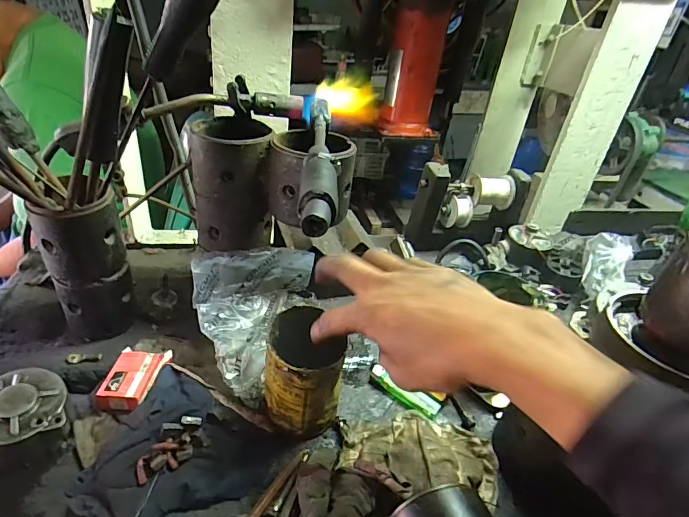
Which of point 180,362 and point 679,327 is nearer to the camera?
point 679,327

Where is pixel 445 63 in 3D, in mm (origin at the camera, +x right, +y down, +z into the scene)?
(221, -435, 961)

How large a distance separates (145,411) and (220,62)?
539 mm

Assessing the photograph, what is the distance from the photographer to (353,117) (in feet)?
1.732

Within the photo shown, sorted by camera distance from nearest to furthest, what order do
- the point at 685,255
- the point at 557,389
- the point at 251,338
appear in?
the point at 557,389 → the point at 685,255 → the point at 251,338

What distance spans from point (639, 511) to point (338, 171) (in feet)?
0.925

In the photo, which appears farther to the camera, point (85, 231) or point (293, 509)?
point (85, 231)

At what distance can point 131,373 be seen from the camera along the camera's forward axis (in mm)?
408

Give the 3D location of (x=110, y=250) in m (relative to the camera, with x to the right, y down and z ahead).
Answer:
(-0.247, -0.008, 0.419)

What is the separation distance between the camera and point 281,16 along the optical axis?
0.634 metres

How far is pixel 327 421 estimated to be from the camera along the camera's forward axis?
1.367 feet

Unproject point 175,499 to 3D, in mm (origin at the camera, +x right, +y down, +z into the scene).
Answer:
(-138, 195, 327)

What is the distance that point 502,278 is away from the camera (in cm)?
50.7

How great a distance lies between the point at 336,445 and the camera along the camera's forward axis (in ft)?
1.359

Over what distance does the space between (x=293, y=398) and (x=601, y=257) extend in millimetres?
532

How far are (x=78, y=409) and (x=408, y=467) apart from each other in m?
0.325

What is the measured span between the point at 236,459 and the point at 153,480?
73mm

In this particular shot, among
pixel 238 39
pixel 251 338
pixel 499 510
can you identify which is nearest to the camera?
pixel 499 510

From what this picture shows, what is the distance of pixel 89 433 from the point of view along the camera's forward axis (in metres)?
0.375

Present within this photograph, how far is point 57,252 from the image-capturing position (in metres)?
0.390

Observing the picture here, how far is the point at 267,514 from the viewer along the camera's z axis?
1.092 ft

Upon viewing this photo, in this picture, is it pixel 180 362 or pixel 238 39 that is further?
pixel 238 39

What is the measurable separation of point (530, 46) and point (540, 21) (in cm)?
5.4
